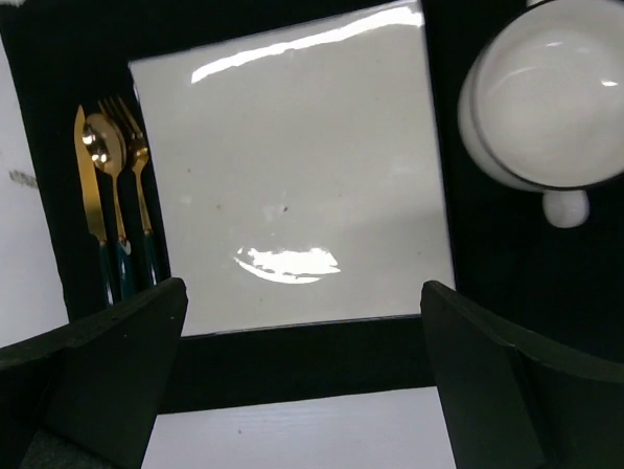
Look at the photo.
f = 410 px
[request] Is it the case that the point at (544, 412) is closer to the camera than the point at (290, 347)?
1) No
2) Yes
[reply] 2)
[request] What is the true 3D distance from the point at (328, 302) to the point at (544, 412)?
1) 24.0 centimeters
2) 49.5 centimeters
[reply] 1)
[request] Work out how far the point at (565, 190) is from the camera's viewpoint.
1) 23.1 centimeters
2) 11.9 centimeters
3) 6.1 centimeters
[reply] 1)
[request] The point at (116, 81) is how far from the camera?
1) 32.9 centimeters
2) 63.0 centimeters
3) 120.6 centimeters
[reply] 1)
[request] Guess how far the point at (215, 7) is from the lens.
1) 107.1 centimeters
2) 199.9 centimeters
3) 57.4 centimeters
4) 30.7 centimeters
[reply] 4)
[request] How far back from the lens is the point at (328, 302)?
1) 30.3 centimeters
2) 15.4 centimeters
[reply] 1)
